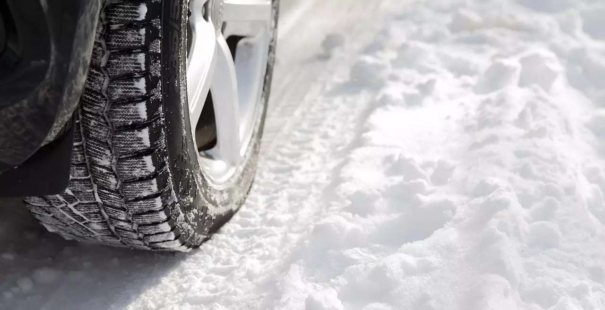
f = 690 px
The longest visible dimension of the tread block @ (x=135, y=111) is 4.9 cm.
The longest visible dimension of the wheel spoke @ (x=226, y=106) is 15.6 cm.
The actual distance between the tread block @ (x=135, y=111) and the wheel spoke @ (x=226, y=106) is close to 22.2 cm.
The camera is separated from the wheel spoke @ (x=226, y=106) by 84.4 cm.
